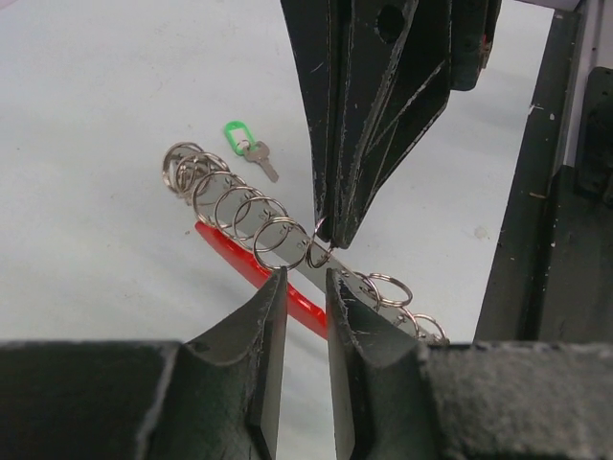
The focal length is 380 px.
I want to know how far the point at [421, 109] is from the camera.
~15.4 centimetres.
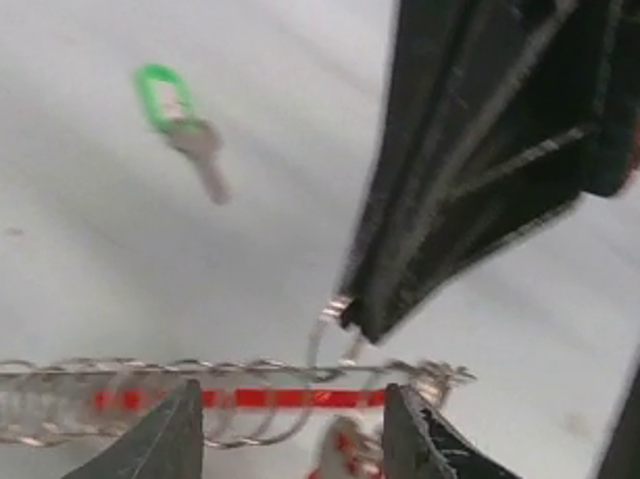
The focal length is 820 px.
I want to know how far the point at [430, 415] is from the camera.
~12.2 centimetres.
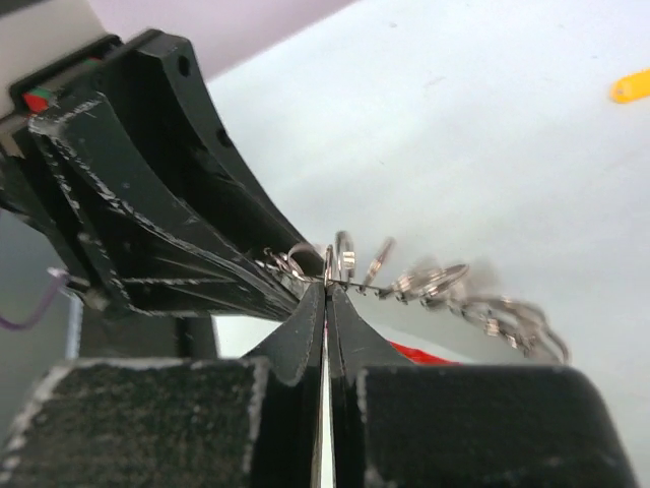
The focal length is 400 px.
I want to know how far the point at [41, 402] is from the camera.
~3.3 centimetres.
